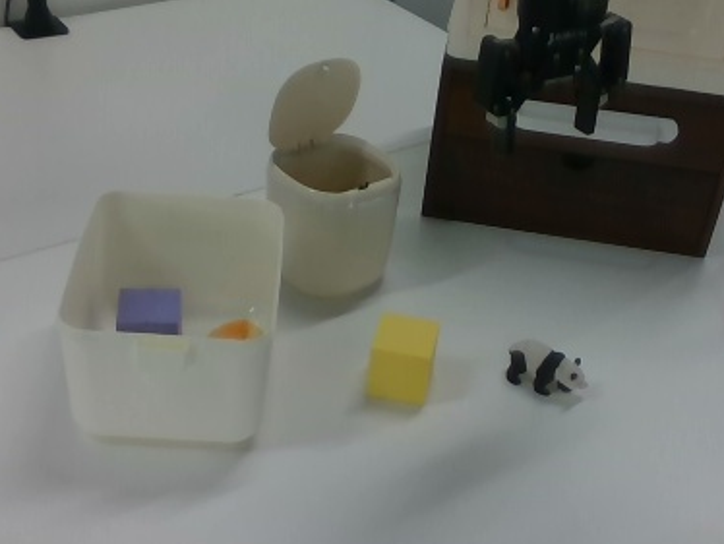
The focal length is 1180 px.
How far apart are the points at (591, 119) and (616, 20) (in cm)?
8.9
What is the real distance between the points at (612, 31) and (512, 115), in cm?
11.7
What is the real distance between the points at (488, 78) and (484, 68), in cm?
0.9
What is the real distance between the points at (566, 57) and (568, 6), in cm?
6.2
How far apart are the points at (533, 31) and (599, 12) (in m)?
0.05
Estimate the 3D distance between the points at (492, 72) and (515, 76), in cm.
3.5
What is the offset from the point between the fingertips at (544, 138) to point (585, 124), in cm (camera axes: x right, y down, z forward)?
3.8, -1.3, 1.3
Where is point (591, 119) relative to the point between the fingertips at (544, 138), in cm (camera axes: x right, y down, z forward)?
4.2, -1.8, 0.4
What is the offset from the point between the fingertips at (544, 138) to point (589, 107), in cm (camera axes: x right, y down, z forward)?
4.0, -2.8, 0.2
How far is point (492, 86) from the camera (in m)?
0.97
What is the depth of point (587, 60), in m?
1.00
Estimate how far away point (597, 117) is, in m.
1.05
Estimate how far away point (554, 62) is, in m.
0.98
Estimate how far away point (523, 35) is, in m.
0.97
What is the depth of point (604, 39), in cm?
101.7
